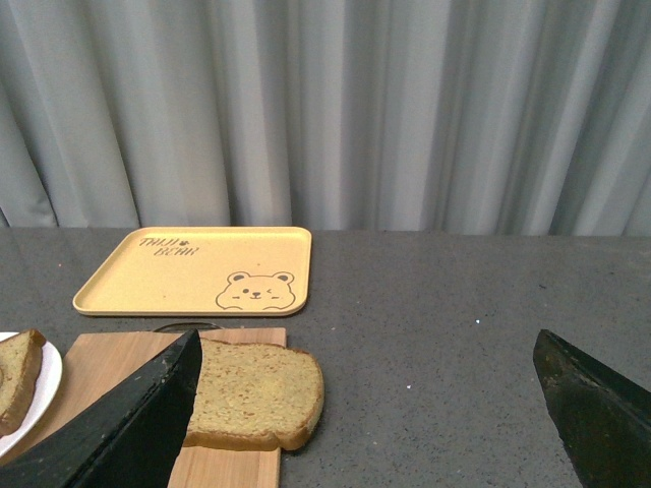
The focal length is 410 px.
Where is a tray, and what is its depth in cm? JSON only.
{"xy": [177, 271], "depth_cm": 60.8}
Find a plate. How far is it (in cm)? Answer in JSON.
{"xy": [48, 380], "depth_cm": 39.1}
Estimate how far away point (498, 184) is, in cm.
68.8
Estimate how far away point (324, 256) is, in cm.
65.1
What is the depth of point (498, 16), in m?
0.570
